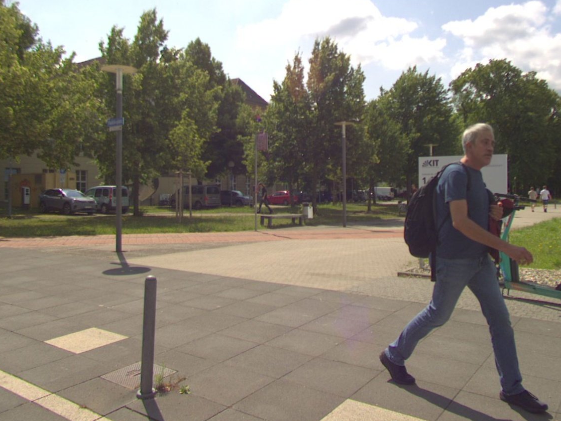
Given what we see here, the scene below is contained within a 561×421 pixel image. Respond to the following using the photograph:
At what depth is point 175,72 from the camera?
2345 centimetres

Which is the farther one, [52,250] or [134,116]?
[134,116]

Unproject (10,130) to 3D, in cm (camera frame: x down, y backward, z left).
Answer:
(-277, -1742, 970)

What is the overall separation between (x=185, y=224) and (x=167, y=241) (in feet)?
16.9

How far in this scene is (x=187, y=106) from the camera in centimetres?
2263

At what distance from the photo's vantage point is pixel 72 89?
64.7 ft

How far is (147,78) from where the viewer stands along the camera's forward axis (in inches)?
853

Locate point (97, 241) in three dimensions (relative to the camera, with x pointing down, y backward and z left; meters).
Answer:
(0.79, -13.23, 4.89)

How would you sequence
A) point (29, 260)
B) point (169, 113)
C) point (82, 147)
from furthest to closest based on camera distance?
point (169, 113) > point (82, 147) > point (29, 260)

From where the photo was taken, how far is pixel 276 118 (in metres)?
24.2

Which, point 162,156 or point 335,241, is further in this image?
point 162,156

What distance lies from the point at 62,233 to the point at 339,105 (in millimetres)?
14103

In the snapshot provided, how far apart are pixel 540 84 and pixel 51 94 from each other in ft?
190

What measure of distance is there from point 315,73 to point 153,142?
9.05m

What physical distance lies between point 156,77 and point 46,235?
9645mm

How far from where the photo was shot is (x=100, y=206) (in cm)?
3291

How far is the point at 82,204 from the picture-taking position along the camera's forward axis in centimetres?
3066

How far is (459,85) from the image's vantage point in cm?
6363

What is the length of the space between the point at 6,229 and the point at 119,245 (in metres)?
6.83

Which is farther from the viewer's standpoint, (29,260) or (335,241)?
(335,241)

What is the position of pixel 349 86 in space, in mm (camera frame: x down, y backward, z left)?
(-6222, -25374, -3567)

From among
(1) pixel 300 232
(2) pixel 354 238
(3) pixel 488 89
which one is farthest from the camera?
(3) pixel 488 89

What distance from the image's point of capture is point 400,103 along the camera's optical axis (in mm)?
36429
